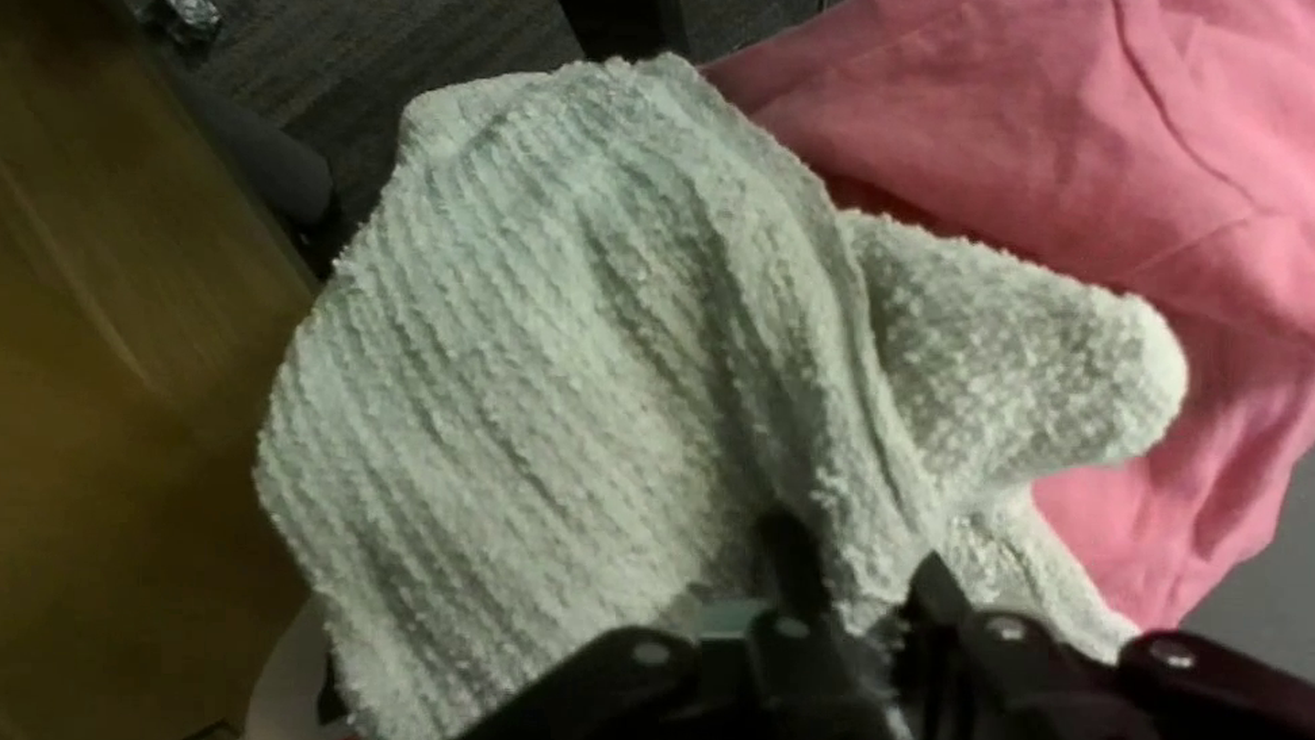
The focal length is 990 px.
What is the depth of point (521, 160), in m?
0.179
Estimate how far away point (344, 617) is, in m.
0.169
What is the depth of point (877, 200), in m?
0.174
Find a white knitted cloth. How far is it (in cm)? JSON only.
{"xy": [632, 349], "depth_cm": 16.5}
